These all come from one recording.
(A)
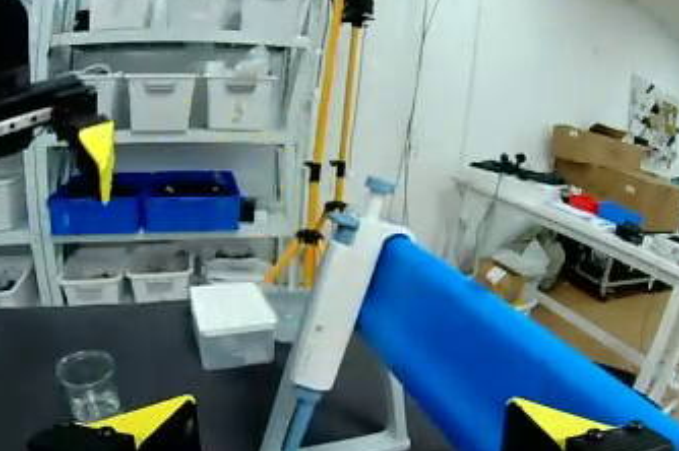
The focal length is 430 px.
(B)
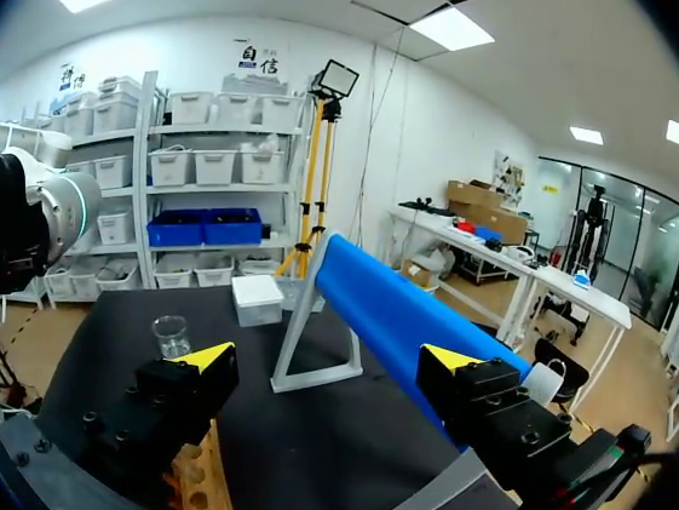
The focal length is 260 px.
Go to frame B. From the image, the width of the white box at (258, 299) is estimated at 0.113m.
